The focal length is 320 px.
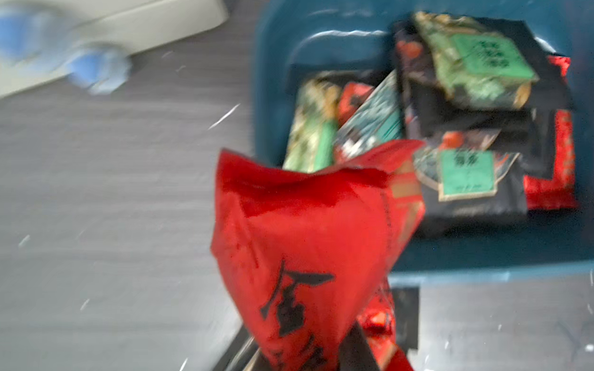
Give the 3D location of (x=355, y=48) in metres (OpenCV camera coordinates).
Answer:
(0.042, -0.092, 0.218)

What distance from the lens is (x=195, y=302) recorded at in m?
0.237

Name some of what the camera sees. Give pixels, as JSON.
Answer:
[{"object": "red tea bag", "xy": [304, 235]}]

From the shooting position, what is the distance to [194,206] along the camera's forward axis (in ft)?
0.754

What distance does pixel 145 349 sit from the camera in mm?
238

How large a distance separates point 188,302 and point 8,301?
119mm

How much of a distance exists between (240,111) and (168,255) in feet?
0.354

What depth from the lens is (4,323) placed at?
231mm

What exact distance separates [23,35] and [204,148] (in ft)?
0.366

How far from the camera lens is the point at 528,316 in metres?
0.253

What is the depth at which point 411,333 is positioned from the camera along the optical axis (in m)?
0.231

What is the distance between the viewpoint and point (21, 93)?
216 millimetres

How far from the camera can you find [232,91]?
0.223 m

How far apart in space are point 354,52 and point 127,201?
187mm

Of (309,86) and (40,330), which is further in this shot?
(40,330)

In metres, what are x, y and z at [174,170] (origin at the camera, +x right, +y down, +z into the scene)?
(-0.085, -0.011, 0.226)

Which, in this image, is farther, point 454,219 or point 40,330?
point 40,330
